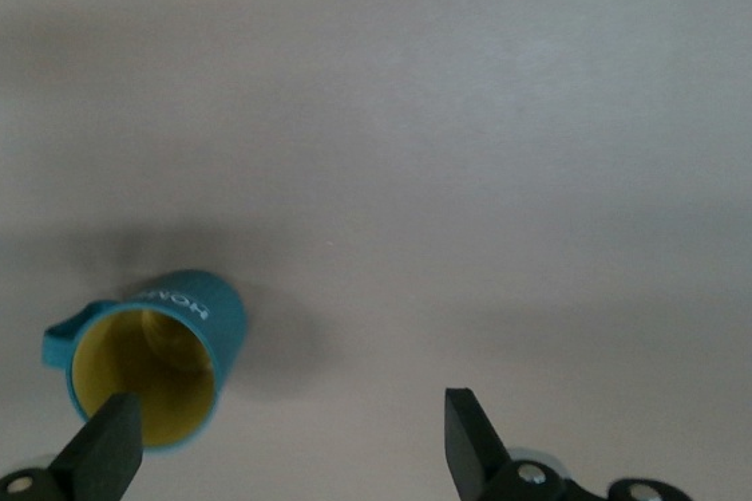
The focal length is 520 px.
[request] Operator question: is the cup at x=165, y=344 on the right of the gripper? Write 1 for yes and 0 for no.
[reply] 0
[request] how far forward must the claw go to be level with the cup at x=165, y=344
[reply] 0.173 m.
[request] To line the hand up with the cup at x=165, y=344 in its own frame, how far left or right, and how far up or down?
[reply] Left 0.094 m, down 0.049 m.
